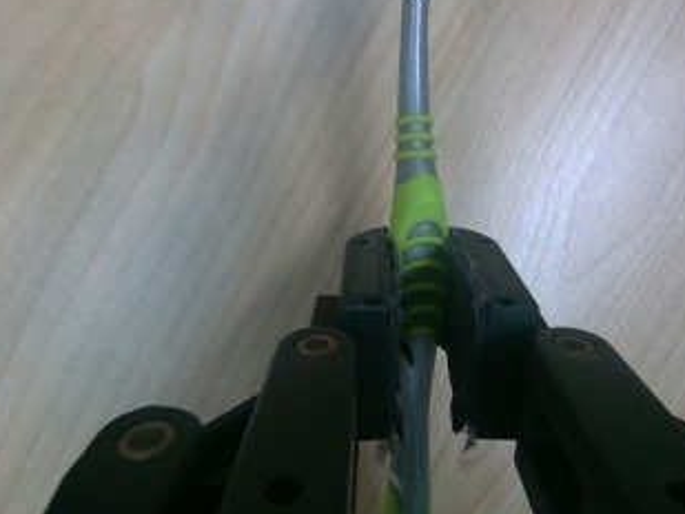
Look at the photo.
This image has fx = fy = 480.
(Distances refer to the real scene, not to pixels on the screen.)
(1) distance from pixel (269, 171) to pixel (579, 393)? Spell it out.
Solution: ten centimetres
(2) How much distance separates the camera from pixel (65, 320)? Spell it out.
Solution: fourteen centimetres
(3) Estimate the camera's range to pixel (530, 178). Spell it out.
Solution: thirteen centimetres
